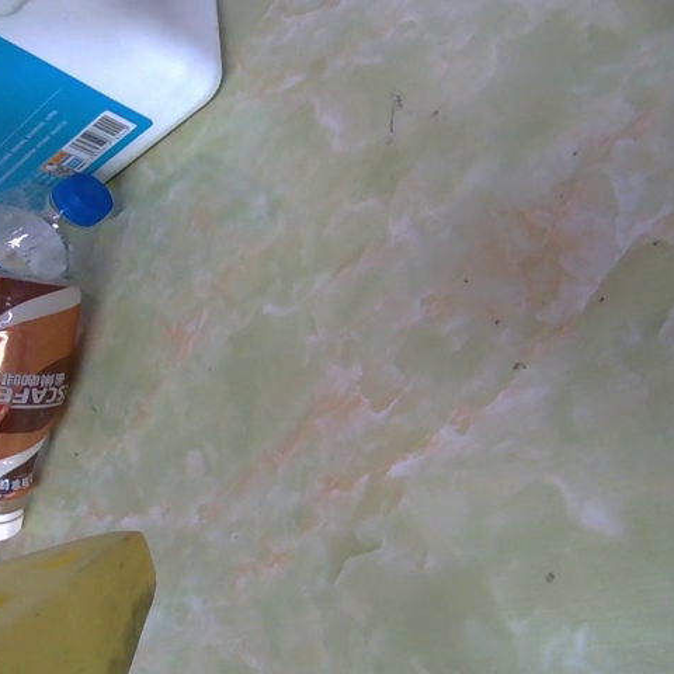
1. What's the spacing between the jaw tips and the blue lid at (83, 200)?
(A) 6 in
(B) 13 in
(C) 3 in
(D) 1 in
(B) 13 in
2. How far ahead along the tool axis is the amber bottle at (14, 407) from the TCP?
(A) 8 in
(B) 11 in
(A) 8 in
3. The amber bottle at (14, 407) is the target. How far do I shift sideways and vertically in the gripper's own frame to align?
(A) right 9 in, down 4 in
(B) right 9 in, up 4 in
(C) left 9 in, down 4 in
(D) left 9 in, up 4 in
(C) left 9 in, down 4 in
